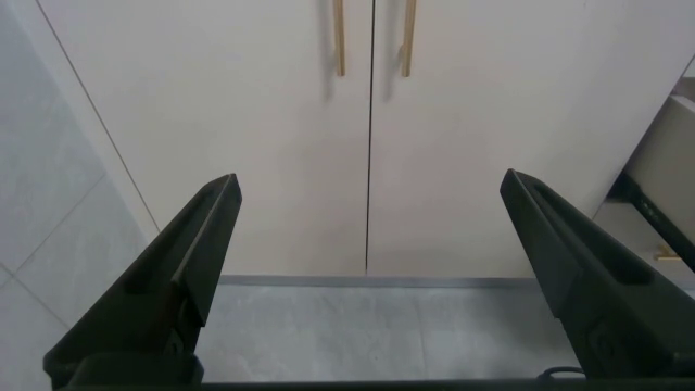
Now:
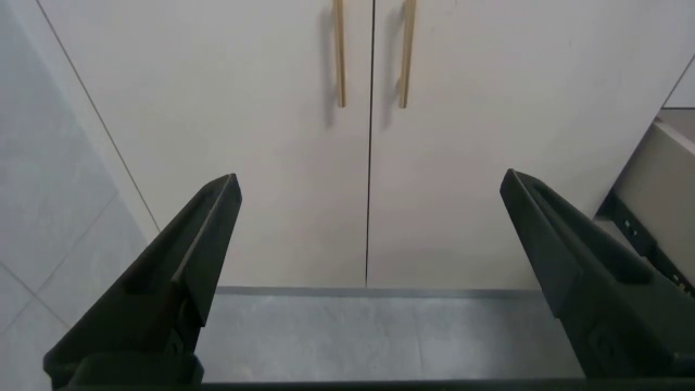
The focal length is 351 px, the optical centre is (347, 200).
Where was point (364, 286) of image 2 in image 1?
[364, 274]
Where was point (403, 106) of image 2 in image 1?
[406, 75]
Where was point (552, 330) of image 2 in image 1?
[558, 321]
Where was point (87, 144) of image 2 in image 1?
[72, 120]
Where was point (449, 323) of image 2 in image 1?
[451, 313]
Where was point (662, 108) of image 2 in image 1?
[680, 80]
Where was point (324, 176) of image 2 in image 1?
[322, 155]
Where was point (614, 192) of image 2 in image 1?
[625, 174]
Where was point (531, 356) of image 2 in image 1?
[537, 347]
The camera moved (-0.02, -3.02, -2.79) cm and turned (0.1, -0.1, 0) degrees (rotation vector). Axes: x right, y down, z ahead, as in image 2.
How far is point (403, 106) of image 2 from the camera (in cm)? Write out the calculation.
Same point in image 1: (406, 75)
Lens distortion: small
Without the rotation = (406, 75) rotated by (-0.1, 0.1, 0) degrees = (407, 76)
Disparity in y = 76 - 106 = -30 px
Pixels from centre = 76 - 200 = -124 px
Depth = (focal length × move down - pixels from centre × move ahead) / disparity = (351 × (-3.02) - (-124) × (-2.79)) / (-30) = (-1060.02 - 345.96) / (-30) = -1405.98 / (-30) = 46.9 cm
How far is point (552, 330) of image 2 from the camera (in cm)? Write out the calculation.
Same point in image 1: (558, 321)
Lens distortion: small
Without the rotation = (558, 321) rotated by (-0.1, 0.1, 0) degrees = (559, 322)
Disparity in y = 322 - 330 = -8 px, too small to triangulate
Depth ≈ 83.9 cm
